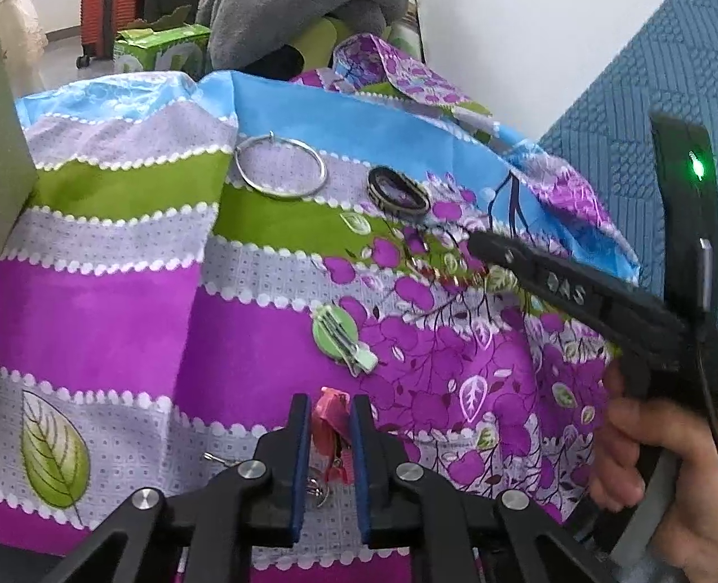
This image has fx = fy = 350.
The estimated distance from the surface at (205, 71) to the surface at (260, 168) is 55.3 cm.
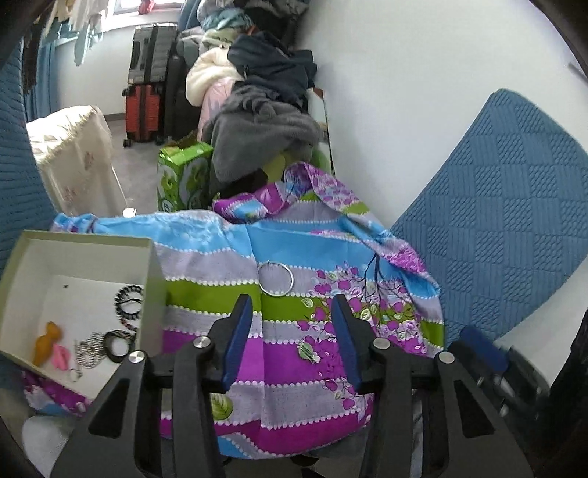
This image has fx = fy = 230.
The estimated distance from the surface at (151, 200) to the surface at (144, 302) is 98.3 cm.
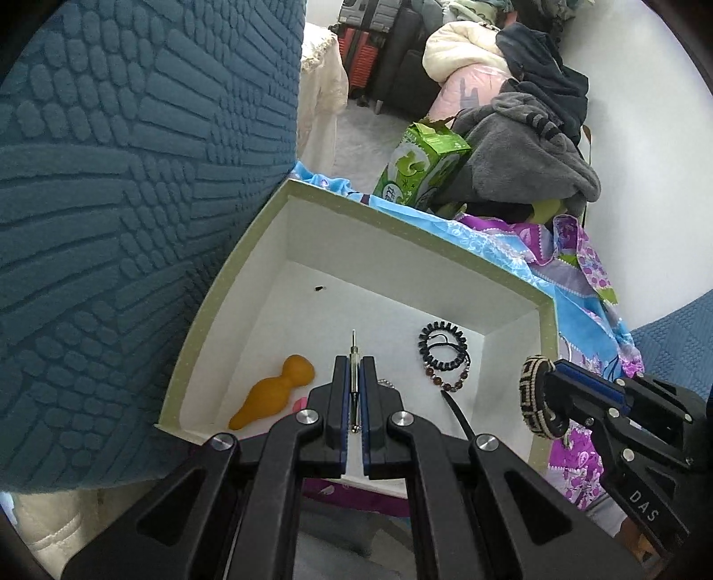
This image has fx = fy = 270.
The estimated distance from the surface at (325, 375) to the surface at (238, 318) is 9.2 cm.
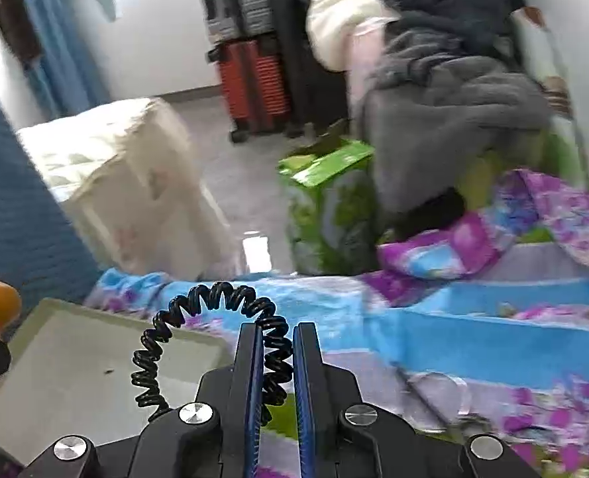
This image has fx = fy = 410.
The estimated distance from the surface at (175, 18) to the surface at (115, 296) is 195.8 cm.
